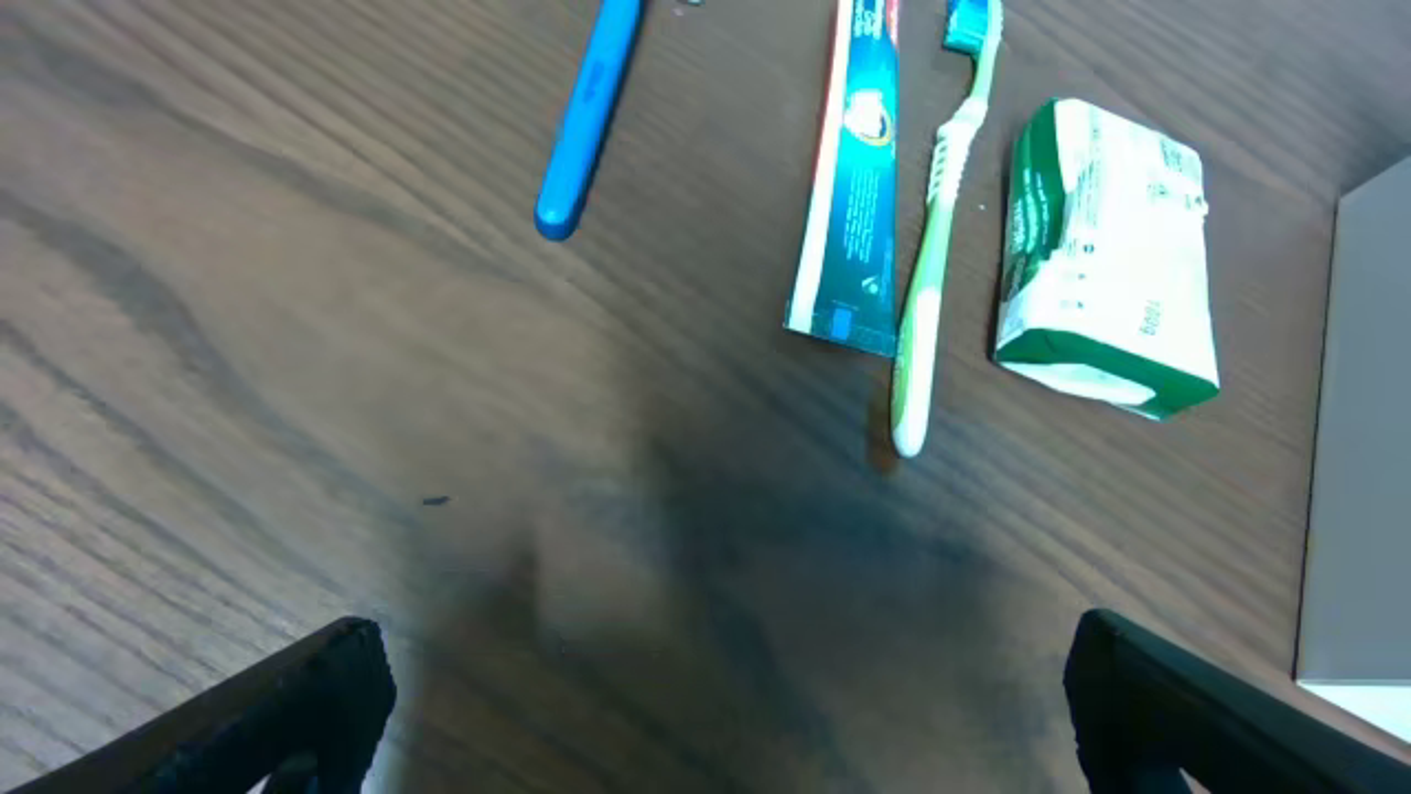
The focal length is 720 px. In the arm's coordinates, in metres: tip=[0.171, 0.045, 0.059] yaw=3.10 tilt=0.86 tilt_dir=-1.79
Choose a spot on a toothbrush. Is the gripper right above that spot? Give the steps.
Toothbrush: pixel (953, 135)
Going straight down, the gripper lands at: (639, 667)
Error right in the picture ≈ 0.093 m
Error up in the picture ≈ 0.161 m
Picture right, in the arm's axes = (cos(yaw), sin(yaw)) = (cos(3.10), sin(3.10)) = (-0.999, 0.042)
Picture up, in the arm's axes = (-sin(yaw), cos(yaw)) = (-0.042, -0.999)
Move = error right × picture right + error up × picture up = 0.093 × (-0.999, 0.042) + 0.161 × (-0.042, -0.999) = (-0.100, -0.157) m
Goal = tip + move = (0.171, 0.045) + (-0.100, -0.157) = (0.071, -0.112) m
Length of the move = √((-0.100)² + (-0.157)²) = 0.186 m
Lined up (within 0.02 m)? 0.186 ≥ 0.02, so no
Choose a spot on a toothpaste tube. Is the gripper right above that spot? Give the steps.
Toothpaste tube: pixel (845, 298)
Going straight down, the gripper lands at: (639, 667)
Error right in the picture ≈ 0.052 m
Error up in the picture ≈ 0.096 m
Picture right, in the arm's axes = (cos(yaw), sin(yaw)) = (cos(3.10), sin(3.10)) = (-0.999, 0.042)
Picture up, in the arm's axes = (-sin(yaw), cos(yaw)) = (-0.042, -0.999)
Move = error right × picture right + error up × picture up = 0.052 × (-0.999, 0.042) + 0.096 × (-0.042, -0.999) = (-0.056, -0.094) m
Goal = tip + move = (0.171, 0.045) + (-0.056, -0.094) = (0.115, -0.049) m
Length of the move = √((-0.056)² + (-0.094)²) = 0.109 m
Lined up (within 0.02 m)? 0.109 ≥ 0.02, so no
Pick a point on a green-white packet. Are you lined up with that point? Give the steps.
Green-white packet: pixel (1105, 294)
Going straight down, the gripper lands at: (639, 667)
Error right in the picture ≈ 0.115 m
Error up in the picture ≈ 0.092 m
Picture right, in the arm's axes = (cos(yaw), sin(yaw)) = (cos(3.10), sin(3.10)) = (-0.999, 0.042)
Picture up, in the arm's axes = (-sin(yaw), cos(yaw)) = (-0.042, -0.999)
Move = error right × picture right + error up × picture up = 0.115 × (-0.999, 0.042) + 0.092 × (-0.042, -0.999) = (-0.119, -0.087) m
Goal = tip + move = (0.171, 0.045) + (-0.119, -0.087) = (0.052, -0.042) m
Length of the move = √((-0.119)² + (-0.087)²) = 0.147 m
Lined up (within 0.02 m)? 0.147 ≥ 0.02, so no
